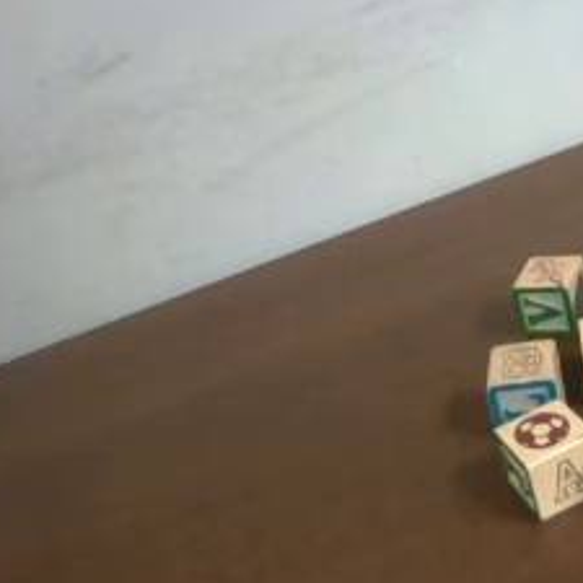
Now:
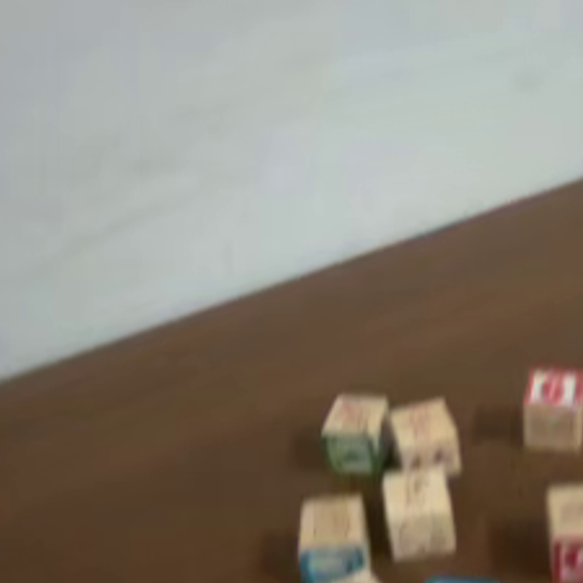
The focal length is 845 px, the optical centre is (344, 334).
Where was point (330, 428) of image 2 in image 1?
[522, 285]
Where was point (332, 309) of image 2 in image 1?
[527, 201]
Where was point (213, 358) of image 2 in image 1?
[404, 252]
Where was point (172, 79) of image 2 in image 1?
out of view
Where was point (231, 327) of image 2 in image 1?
[422, 226]
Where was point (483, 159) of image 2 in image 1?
out of view
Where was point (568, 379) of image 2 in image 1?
out of view
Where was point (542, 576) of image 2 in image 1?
out of view
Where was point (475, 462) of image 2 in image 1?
out of view
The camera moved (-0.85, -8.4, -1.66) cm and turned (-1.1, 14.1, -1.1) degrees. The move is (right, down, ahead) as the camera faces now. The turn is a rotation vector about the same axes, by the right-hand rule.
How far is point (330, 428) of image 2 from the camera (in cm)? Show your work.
Match in image 1: (522, 285)
Lens distortion: small
With the camera's turn undone = (522, 285) rotated by (1.1, -14.1, 1.1) degrees = (313, 271)
Disparity in y = 271 − 428 = -157 px
Pixels from centre = 271 − 334 = -63 px
Depth = (focal length × move down − pixels from centre × move ahead) / disparity = (845 × (-8.4) − (-63) × (-1.66)) / (-157) = (-7098 − 104.58) / (-157) = -7202.58 / (-157) = 45.9 cm
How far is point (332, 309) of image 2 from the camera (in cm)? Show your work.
Match in image 1: (527, 201)
Lens distortion: small
With the camera's turn undone = (527, 201) rotated by (1.1, -14.1, 1.1) degrees = (319, 189)
Disparity in y = 189 − 309 = -120 px
Pixels from centre = 189 − 334 = -145 px
Depth = (focal length × move down − pixels from centre × move ahead) / disparity = (845 × (-8.4) − (-145) × (-1.66)) / (-120) = (-7098 − 240.7) / (-120) = -7338.7 / (-120) = 61.2 cm
